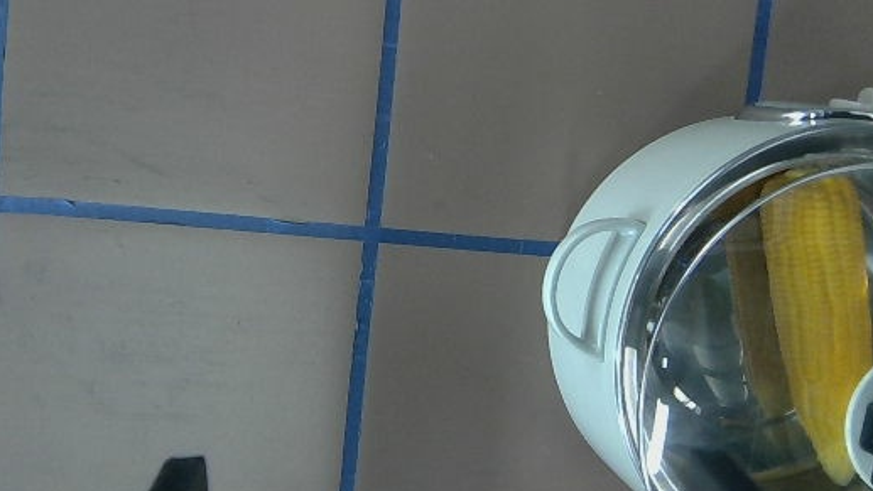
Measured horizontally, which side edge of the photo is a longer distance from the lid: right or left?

left

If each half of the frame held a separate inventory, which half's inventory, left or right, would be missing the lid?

left

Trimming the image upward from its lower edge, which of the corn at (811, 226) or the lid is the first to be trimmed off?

the lid

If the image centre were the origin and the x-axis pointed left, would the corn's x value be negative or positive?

negative

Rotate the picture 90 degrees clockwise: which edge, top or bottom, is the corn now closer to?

bottom

